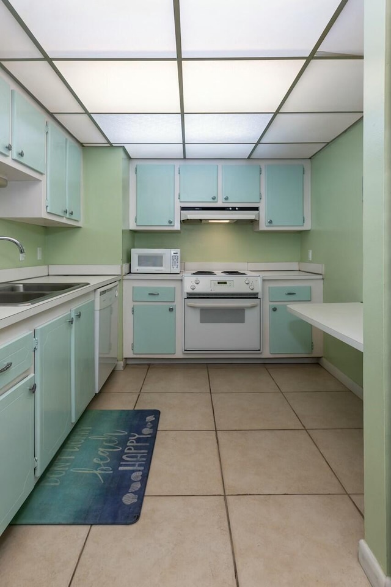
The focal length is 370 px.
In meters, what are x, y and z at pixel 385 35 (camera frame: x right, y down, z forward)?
(0.59, -0.80, 1.14)

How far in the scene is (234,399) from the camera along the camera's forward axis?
9.48ft

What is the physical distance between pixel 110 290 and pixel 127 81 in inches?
63.3

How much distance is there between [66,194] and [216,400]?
2107 millimetres

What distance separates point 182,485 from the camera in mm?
1788

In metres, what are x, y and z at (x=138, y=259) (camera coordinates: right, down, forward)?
(-0.60, -0.36, 3.86)

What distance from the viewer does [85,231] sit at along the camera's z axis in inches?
142

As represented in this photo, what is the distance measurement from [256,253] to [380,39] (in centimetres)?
320

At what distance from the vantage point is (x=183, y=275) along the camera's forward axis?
12.0 ft

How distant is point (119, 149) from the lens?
3.56 metres

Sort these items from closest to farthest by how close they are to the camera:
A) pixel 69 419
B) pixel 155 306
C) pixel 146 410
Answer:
pixel 69 419, pixel 146 410, pixel 155 306

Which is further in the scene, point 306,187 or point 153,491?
point 306,187

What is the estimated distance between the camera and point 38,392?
1646mm

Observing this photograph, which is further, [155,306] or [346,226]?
[155,306]

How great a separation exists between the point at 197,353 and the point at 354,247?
177 centimetres

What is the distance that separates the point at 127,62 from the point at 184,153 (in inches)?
66.1

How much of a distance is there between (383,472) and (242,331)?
253 cm

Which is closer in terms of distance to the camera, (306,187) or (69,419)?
(69,419)

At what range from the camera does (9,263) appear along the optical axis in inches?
108

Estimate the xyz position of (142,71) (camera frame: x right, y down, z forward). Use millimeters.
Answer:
(-315, -1306, 2164)

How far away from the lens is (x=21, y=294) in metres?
2.14

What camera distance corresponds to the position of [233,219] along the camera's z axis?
3963 millimetres

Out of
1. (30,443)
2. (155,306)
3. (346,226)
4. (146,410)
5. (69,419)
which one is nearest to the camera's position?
(30,443)
